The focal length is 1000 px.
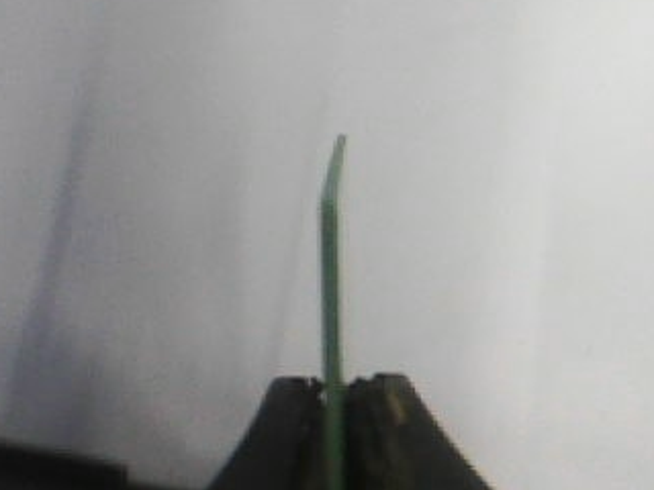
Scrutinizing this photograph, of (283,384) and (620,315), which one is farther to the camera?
(620,315)

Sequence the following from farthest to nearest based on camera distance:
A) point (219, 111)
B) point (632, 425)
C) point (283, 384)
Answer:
point (219, 111) → point (632, 425) → point (283, 384)

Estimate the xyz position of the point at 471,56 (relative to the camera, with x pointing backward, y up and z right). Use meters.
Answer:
(-0.301, 0.057, 0.043)

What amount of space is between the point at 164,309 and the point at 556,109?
0.130 m

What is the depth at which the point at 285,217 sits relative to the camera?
0.975ft

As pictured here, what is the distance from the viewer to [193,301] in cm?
29.4

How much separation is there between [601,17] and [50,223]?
0.175 metres

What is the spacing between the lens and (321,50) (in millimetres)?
304

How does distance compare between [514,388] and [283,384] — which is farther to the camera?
[514,388]

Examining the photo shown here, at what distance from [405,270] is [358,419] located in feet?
0.631

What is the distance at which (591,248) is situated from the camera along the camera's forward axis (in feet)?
0.952

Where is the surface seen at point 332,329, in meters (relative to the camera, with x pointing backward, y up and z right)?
(-0.286, -0.024, 0.001)

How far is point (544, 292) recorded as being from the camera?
0.949 feet

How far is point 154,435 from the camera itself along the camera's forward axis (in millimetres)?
289

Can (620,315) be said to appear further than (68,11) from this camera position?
No

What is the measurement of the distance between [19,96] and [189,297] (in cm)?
8.1

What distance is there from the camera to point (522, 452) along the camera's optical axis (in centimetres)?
28.3

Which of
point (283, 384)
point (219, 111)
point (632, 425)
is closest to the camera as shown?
point (283, 384)

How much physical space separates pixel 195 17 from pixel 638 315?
0.520ft

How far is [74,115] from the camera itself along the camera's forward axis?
0.305m

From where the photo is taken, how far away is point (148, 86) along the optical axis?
30.5 cm

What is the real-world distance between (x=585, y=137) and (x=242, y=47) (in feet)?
0.349

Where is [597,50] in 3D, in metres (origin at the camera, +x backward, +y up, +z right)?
(-0.299, 0.058, 0.081)
